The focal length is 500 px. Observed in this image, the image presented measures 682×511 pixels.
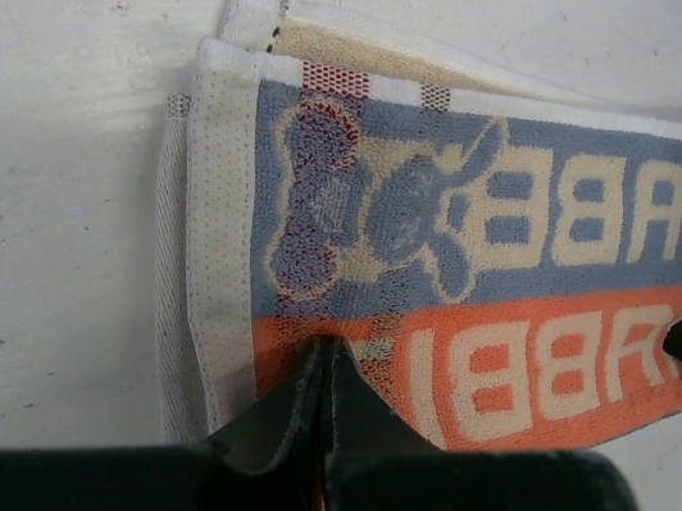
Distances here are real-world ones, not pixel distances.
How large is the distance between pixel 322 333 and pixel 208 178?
0.170 ft

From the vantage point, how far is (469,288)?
0.528ft

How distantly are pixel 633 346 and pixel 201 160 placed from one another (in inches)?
7.40

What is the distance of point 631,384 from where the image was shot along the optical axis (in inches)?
8.07

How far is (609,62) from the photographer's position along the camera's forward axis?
19.4cm

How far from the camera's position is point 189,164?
0.121 meters

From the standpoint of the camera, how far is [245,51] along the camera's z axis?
0.402 ft

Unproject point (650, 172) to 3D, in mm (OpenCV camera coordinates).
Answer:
(123, -33, 194)

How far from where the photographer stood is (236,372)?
0.131 meters

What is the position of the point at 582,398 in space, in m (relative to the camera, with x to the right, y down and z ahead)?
(0.095, 0.056, 0.191)

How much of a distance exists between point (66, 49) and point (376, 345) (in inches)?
4.27

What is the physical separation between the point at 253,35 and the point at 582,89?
0.131m

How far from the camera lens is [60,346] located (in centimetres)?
12.3

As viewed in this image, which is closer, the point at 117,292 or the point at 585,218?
the point at 117,292

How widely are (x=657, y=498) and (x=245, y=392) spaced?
0.253 meters

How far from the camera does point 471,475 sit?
0.032m

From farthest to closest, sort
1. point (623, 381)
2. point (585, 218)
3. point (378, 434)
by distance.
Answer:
point (623, 381) → point (585, 218) → point (378, 434)

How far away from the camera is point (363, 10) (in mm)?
146

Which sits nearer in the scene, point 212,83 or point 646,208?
point 212,83

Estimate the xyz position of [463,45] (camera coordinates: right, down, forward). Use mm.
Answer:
(40, -69, 163)

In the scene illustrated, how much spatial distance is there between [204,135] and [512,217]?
0.333ft

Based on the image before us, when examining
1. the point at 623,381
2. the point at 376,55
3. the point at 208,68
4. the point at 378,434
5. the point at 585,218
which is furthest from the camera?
the point at 623,381

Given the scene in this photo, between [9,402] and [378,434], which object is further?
[9,402]
